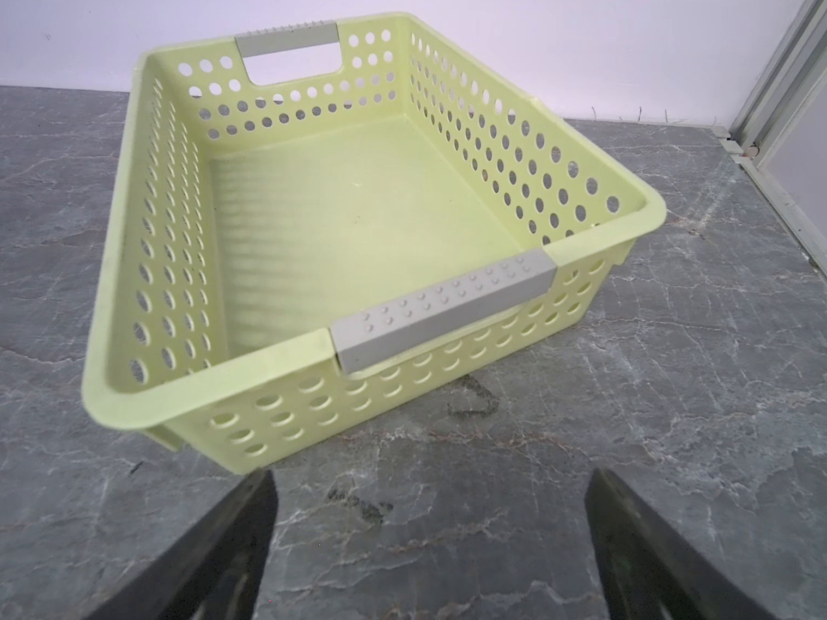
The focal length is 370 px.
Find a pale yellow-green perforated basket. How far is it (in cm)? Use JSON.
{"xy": [295, 210], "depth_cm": 27.3}
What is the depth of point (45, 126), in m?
0.368
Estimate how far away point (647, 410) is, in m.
0.182
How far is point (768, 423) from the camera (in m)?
0.178
